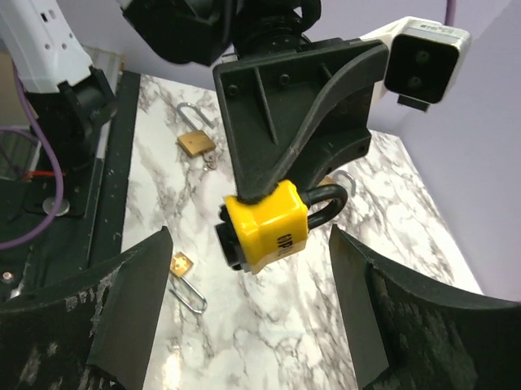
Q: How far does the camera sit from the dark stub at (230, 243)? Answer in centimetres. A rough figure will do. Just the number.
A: 15
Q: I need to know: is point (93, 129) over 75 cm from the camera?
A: nope
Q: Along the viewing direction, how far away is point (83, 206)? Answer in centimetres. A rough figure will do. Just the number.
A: 43
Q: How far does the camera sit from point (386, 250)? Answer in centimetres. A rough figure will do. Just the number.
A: 62
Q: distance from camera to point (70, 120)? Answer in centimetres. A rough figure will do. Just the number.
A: 37
